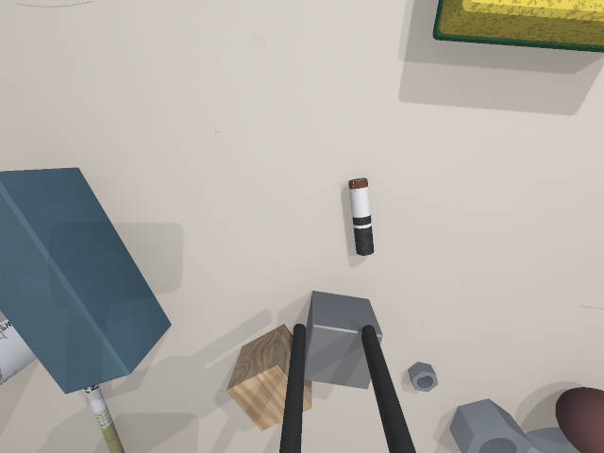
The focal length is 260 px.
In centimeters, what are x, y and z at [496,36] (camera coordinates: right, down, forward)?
(9.1, -8.8, 11.9)

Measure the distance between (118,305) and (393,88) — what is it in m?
0.19

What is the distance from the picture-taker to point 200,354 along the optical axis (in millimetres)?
186

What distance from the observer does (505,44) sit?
12.7cm

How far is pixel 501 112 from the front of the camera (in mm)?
136

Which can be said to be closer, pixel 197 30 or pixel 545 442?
pixel 197 30

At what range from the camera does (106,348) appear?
0.13 metres

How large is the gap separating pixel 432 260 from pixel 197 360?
0.18 meters

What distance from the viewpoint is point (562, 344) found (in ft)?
0.56

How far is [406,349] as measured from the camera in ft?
0.58

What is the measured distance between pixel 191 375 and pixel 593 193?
11.15 inches

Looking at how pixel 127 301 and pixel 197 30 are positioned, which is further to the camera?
pixel 127 301

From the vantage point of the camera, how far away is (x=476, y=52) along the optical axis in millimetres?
129

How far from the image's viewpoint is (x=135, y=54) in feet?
0.45

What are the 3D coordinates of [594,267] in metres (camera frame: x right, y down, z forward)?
(0.178, 0.025, 0.157)

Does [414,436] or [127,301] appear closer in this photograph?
[127,301]

